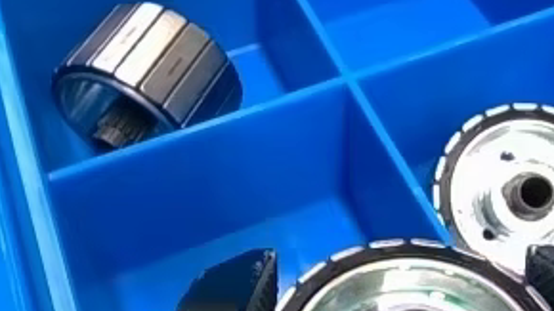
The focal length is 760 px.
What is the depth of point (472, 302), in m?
0.090
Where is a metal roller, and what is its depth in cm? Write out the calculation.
Location: (146, 77)
Endpoints: (55, 98), (217, 45)
Size in the image = sqrt((217 - 55)**2 + (98 - 45)**2) = 170 px
Physical size ~ 3.4 cm
Distance from the camera = focal length * physical size / size in the image = 760 * 3.4 / 170 = 15.2 cm
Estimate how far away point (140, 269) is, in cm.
14.8
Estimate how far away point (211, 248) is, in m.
0.155
